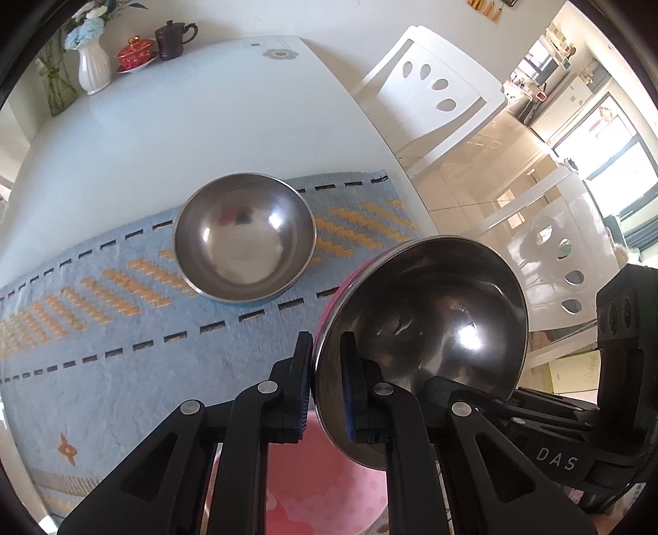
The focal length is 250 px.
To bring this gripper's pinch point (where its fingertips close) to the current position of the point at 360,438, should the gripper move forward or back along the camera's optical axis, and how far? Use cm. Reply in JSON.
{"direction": "back", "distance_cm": 6.7}

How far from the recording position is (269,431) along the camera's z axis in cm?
6.3

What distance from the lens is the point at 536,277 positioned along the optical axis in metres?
0.400

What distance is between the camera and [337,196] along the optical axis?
296mm

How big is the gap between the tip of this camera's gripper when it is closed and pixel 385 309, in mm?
37

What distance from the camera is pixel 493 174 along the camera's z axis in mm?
2148

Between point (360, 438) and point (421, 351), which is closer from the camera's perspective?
point (360, 438)

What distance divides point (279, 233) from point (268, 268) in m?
0.033

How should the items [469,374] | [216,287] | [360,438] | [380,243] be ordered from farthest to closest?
[380,243], [216,287], [469,374], [360,438]

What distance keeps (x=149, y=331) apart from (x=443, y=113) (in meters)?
0.663

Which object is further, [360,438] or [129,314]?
[129,314]

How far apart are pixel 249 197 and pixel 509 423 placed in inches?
9.42

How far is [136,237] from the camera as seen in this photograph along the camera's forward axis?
0.223m

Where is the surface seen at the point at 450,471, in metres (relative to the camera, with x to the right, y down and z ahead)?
(0.035, 0.056, 0.049)

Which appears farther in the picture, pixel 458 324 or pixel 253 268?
pixel 253 268

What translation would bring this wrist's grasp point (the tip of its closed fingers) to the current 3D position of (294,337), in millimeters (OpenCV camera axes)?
(-30, 24, 101)

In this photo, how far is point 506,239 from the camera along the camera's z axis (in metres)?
0.459

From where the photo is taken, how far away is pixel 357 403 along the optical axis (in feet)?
0.234

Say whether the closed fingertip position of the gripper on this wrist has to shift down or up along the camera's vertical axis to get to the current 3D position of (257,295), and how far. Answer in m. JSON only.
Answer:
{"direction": "up", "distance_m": 0.020}

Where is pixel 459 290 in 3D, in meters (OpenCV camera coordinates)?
(0.075, 0.009, 0.128)

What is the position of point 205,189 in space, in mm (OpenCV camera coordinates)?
(-104, -73, 191)

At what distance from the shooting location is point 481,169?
2.052 m

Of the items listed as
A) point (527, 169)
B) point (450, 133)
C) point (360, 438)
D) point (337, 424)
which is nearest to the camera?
point (360, 438)

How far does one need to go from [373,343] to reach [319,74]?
0.534 meters

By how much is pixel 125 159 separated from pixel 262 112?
0.223 m

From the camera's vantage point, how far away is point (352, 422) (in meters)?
0.067

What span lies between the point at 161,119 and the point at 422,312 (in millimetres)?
447
